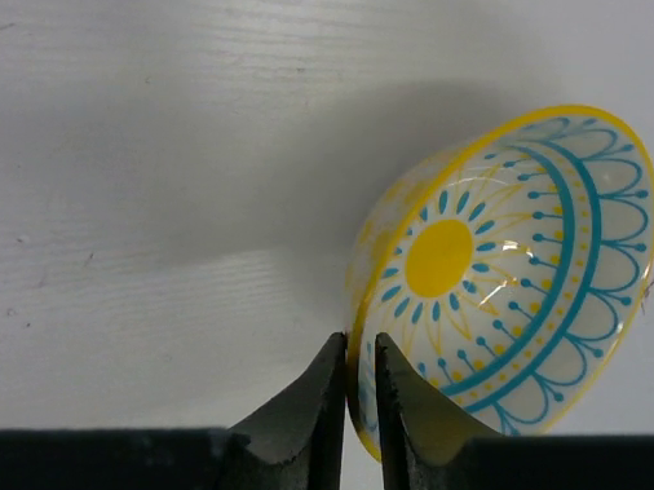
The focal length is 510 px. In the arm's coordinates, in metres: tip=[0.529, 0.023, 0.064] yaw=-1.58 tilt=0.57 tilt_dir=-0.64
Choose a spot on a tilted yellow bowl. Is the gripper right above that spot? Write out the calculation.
Tilted yellow bowl: at (512, 274)
Where the gripper would land: (318, 270)
Offset right in the picture ≈ 0.077 m
Offset up in the picture ≈ -0.008 m
Picture right, in the arm's axes = (cos(yaw), sin(yaw)) = (cos(-1.58), sin(-1.58)) = (-0.009, -1.000)
Picture up, in the arm's axes = (-sin(yaw), cos(yaw)) = (1.000, -0.009)
Move = offset right × picture right + offset up × picture up = 0.077 × (-0.009, -1.000) + (-0.008) × (1.000, -0.009) = (-0.009, -0.077) m
Target = tip + move = (0.529, 0.023) + (-0.009, -0.077) = (0.520, -0.054) m
Distance to move = √((-0.009)² + (-0.077)²) = 0.078 m
Lined up (within 0.02 m)? 0.078 ≥ 0.02, so no
